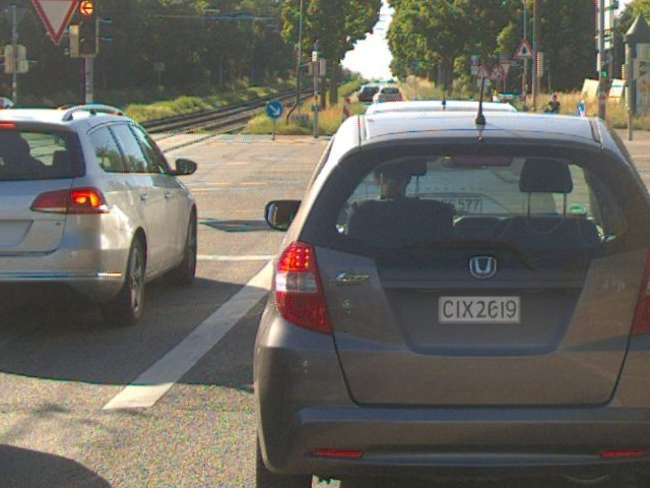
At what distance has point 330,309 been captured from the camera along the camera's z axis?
238 inches

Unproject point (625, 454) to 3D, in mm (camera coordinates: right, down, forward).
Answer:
(1062, 712, 5794)

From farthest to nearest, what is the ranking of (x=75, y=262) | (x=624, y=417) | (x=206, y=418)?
(x=75, y=262) > (x=206, y=418) > (x=624, y=417)

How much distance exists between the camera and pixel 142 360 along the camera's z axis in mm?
10299

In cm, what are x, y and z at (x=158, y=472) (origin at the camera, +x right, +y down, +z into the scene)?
(-69, 91, 717)

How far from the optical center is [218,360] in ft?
33.1

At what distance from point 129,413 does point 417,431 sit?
3.03m

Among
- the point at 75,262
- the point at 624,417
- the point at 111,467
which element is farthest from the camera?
the point at 75,262

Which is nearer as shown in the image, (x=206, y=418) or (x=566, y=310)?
(x=566, y=310)

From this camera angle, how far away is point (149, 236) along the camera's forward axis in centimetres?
1241

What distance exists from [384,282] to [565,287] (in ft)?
2.09

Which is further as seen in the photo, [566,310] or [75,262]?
[75,262]

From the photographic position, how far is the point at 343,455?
558cm

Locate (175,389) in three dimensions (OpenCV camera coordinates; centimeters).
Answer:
(-80, 74, 911)

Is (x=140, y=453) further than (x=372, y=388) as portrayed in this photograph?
Yes

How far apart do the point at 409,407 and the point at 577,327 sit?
2.13 ft

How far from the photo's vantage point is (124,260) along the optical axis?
11.6m

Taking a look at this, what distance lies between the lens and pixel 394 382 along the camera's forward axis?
5.75 m

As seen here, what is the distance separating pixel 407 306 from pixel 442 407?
352 millimetres

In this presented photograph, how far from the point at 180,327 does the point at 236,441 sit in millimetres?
4140

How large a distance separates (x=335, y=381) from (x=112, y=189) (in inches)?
236

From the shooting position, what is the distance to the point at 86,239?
36.6 ft

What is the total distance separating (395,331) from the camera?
5.76 m
